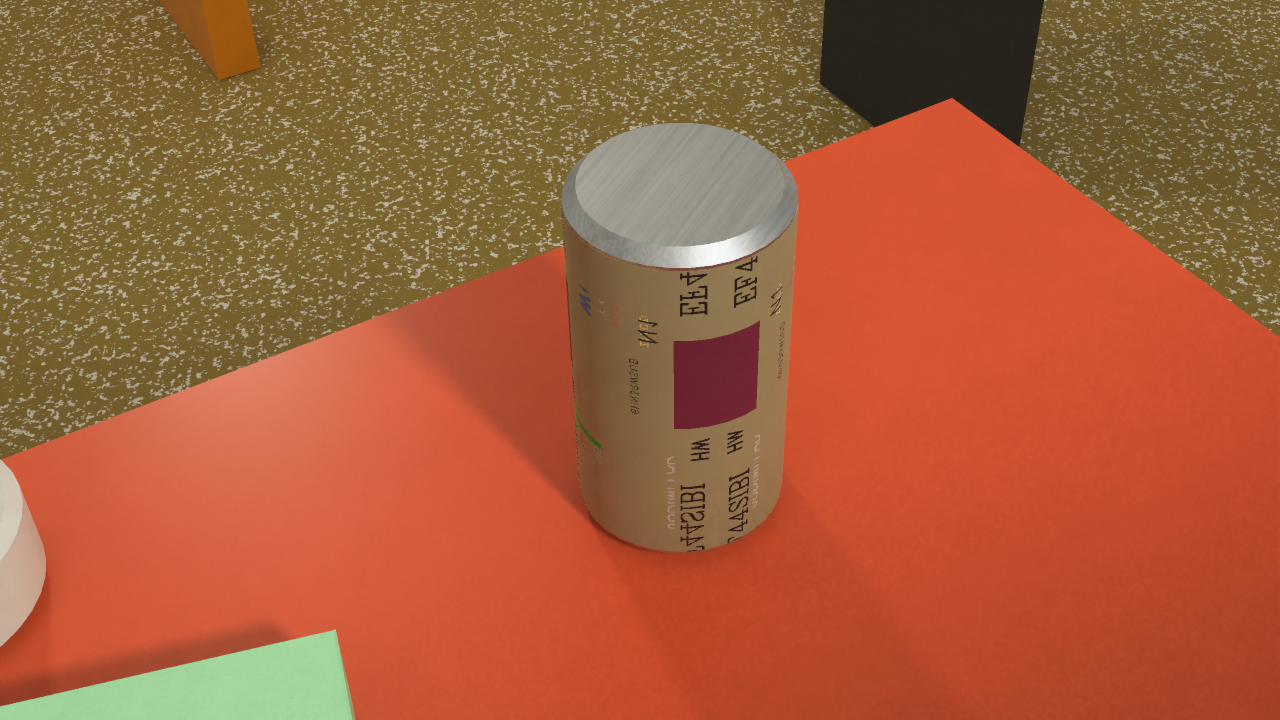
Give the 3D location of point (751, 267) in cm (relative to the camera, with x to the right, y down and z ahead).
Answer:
(3.0, -2.5, 43.8)

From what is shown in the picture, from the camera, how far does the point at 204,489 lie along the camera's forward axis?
21.12 inches

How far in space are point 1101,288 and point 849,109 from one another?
1536 millimetres

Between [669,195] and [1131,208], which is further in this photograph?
[1131,208]

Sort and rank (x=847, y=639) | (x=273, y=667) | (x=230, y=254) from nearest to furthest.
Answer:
(x=273, y=667) → (x=847, y=639) → (x=230, y=254)

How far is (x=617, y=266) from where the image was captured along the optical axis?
43.6cm

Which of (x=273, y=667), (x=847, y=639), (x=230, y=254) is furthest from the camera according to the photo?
(x=230, y=254)

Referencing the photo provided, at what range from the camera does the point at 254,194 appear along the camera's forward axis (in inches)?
78.50

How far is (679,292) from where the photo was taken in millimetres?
436

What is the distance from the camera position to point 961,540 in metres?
0.514

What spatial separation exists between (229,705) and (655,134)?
19.6 cm

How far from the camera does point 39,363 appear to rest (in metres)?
1.772

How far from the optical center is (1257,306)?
5.923ft

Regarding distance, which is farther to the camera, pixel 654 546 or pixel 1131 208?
pixel 1131 208

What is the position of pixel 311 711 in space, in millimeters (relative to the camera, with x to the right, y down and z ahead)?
(-86, 92, 426)

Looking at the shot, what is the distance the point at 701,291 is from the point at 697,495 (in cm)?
8.0

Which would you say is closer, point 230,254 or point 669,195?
point 669,195

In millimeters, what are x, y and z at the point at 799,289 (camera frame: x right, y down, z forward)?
(59, -26, 607)

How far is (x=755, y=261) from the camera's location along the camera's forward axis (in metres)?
0.437

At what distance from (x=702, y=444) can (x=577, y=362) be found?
0.044m

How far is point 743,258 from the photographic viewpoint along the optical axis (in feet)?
1.424

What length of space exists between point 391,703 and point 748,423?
0.432 feet

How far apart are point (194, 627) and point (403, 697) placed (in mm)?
71
